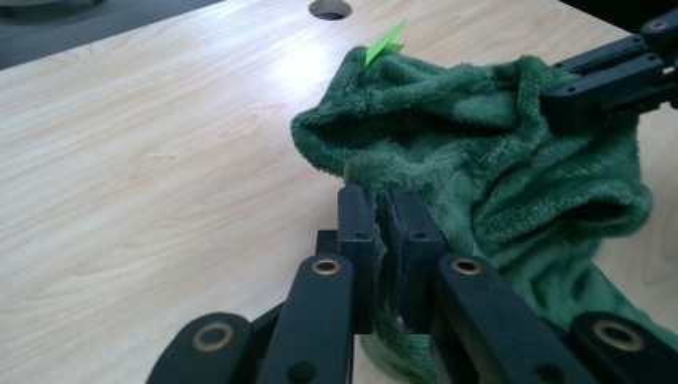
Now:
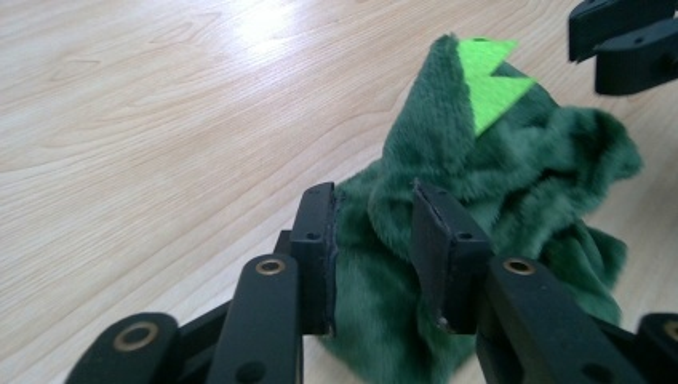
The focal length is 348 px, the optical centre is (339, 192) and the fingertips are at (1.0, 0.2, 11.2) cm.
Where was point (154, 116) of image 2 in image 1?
[223, 213]
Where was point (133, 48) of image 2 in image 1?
[204, 143]
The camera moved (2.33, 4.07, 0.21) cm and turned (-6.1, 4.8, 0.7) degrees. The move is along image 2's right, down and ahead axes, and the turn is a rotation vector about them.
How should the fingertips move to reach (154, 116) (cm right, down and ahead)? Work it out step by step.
Same point in image 1: (223, 213)
Lens distortion: small
With the camera's turn undone = (223, 213) rotated by (6.1, -4.8, -0.7) degrees = (190, 178)
Disparity in y = 178 - 116 = 62 px
Pixels from centre = 178 - 192 = -14 px
Depth = (focal length * move down - pixels from centre * move ahead) / disparity = (348 * 4.07 - (-14) * 0.21) / 62 = (1416.36 - (-2.94)) / 62 = 1419.3 / 62 = 22.9 cm
Right of the camera ~ -12.3 cm
Down from the camera ~ -5.1 cm
Offset = (right, down, depth) - fingertips = (-12.3, -5.1, 22.9) - (1.0, 0.2, 11.2) = (-13.3, -5.3, 11.7) cm
Between the fingers? no
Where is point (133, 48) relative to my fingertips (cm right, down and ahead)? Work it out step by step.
Same point in image 1: (204, 143)
Lens distortion: small
With the camera's turn undone = (204, 143) rotated by (6.1, -4.8, -0.7) degrees = (165, 104)
Disparity in y = 104 - 48 = 56 px
Pixels from centre = 104 - 192 = -88 px
Depth = (focal length * move down - pixels from centre * move ahead) / disparity = (348 * 4.07 - (-88) * 0.21) / 56 = (1416.36 - (-18.48)) / 56 = 1434.84 / 56 = 25.6 cm
Right of the camera ~ -15.3 cm
Down from the camera ~ -10.7 cm
Offset = (right, down, depth) - fingertips = (-15.3, -10.7, 25.6) - (1.0, 0.2, 11.2) = (-16.3, -10.9, 14.4) cm
Between the fingers? no
